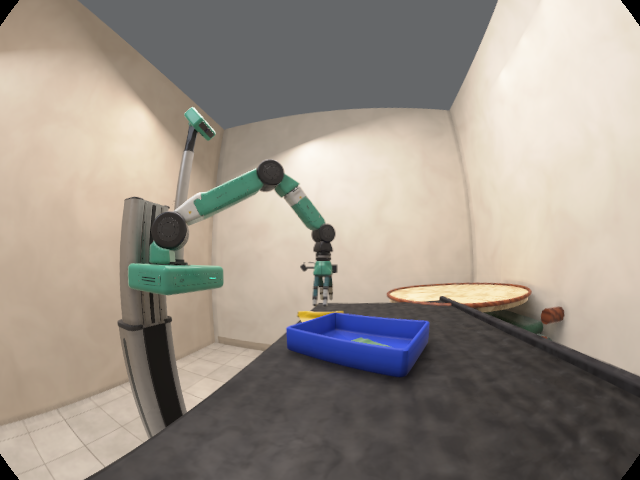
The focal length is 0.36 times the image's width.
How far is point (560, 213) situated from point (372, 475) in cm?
146.3

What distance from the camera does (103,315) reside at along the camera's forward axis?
3.462 feet

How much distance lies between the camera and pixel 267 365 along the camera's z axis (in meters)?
0.43

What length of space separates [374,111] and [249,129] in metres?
1.52

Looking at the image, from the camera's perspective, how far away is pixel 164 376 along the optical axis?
24.09 inches

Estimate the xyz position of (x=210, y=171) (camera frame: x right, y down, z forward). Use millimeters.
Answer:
(-1294, -809, 2451)

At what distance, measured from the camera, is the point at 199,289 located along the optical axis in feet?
2.09

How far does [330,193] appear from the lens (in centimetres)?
230.7

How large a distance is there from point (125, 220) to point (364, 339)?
0.83m

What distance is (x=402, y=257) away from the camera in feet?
6.96

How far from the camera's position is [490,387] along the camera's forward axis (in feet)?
0.83

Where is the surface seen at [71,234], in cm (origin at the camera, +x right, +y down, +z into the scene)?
(-156.4, -3.5, 85.3)

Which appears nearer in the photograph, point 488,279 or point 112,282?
point 112,282

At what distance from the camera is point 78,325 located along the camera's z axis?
82.9 cm

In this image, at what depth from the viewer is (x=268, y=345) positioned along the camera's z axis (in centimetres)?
227.4

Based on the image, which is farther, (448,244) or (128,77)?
(448,244)

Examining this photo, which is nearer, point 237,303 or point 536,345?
point 536,345

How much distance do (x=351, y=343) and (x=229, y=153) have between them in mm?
2782

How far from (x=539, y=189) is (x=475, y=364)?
51.78 inches

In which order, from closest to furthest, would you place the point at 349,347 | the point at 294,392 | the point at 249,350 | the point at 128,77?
the point at 294,392 → the point at 349,347 → the point at 128,77 → the point at 249,350

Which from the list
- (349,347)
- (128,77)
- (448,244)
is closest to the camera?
(349,347)

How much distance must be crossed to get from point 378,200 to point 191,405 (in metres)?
2.34

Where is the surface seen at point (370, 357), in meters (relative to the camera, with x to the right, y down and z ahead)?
(0.095, 0.221, 0.391)
